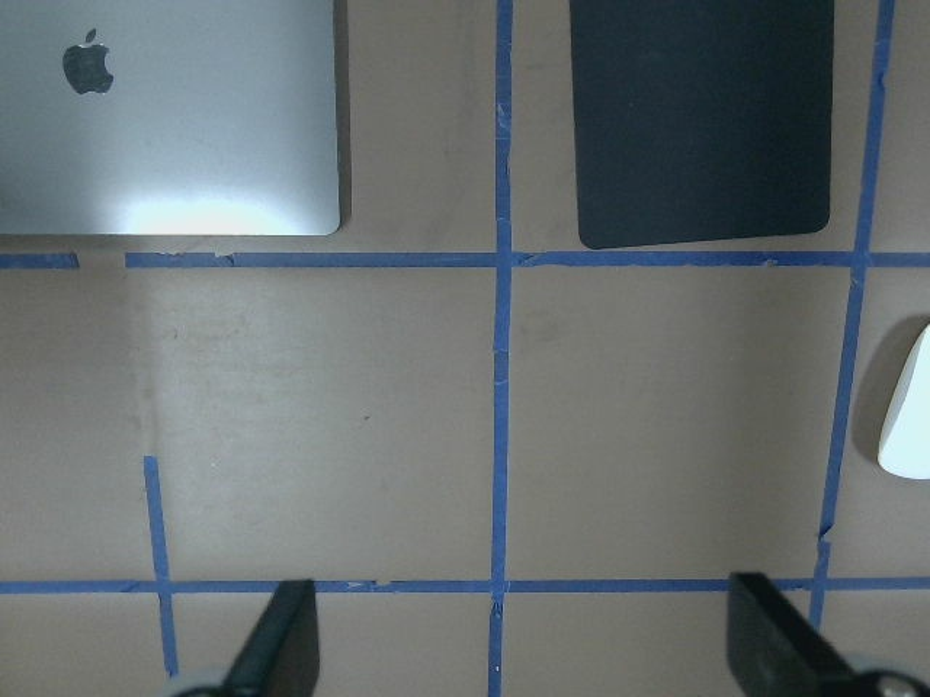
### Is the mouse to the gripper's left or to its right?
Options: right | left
right

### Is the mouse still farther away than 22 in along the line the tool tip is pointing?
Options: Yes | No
No

